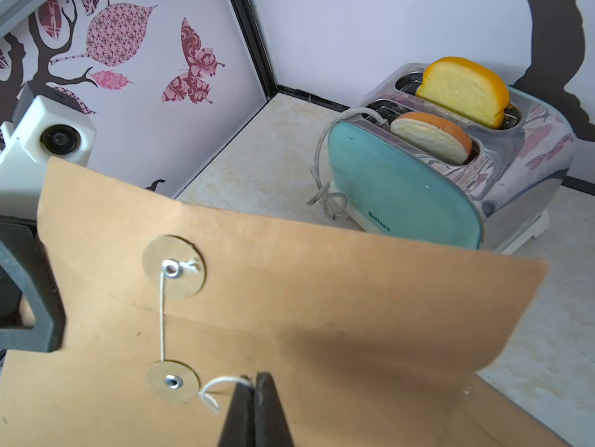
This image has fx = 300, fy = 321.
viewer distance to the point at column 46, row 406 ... 137 mm
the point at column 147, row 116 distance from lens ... 657 mm
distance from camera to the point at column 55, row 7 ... 459 mm
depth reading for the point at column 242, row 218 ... 94 mm
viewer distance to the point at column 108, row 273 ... 113 mm
